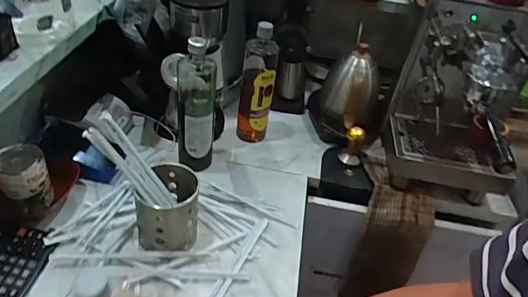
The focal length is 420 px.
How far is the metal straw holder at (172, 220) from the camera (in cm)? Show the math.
Opposite edges: (167, 162), (167, 251)
Physical size ≈ 14.7 cm
Apparent size = 251 - 162 = 89 px
Depth = focal length × physical size / apparent size = 420 × 14.7 / 89 = 69.4 cm
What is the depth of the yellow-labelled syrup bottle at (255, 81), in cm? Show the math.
Opposite edges: (265, 21), (251, 142)
Physical size ≈ 26.7 cm
Apparent size = √((265 - 251)² + (142 - 21)²) = 122 px
Depth = focal length × physical size / apparent size = 420 × 26.7 / 122 = 91.9 cm
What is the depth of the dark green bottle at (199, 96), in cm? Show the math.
Opposite edges: (196, 36), (196, 171)
Physical size ≈ 25.8 cm
Apparent size = 171 - 36 = 135 px
Depth = focal length × physical size / apparent size = 420 × 25.8 / 135 = 80.3 cm
